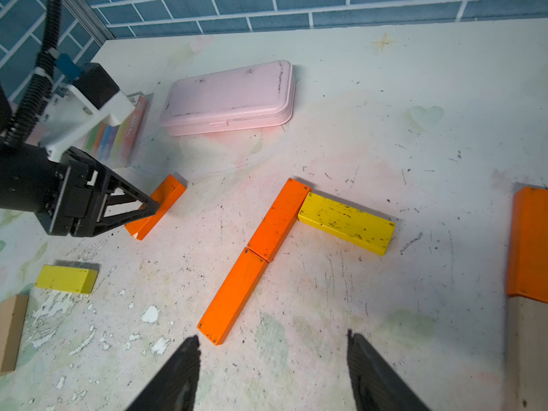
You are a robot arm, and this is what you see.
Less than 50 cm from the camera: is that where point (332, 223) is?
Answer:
yes
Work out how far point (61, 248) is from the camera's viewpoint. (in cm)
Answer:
34.1 cm
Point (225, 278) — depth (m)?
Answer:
0.241 m
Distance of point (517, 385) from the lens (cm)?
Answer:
16.0 cm
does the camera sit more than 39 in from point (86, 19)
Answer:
no
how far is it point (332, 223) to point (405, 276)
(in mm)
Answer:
78 mm
